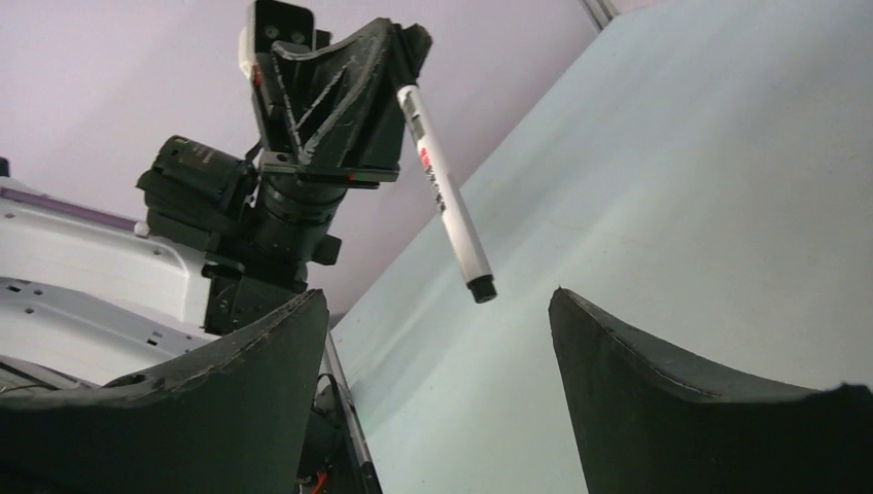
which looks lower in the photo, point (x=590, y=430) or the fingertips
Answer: Point (x=590, y=430).
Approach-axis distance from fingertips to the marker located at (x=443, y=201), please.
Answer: 0.040 m.
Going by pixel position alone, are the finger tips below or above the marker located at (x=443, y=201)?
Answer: Below.
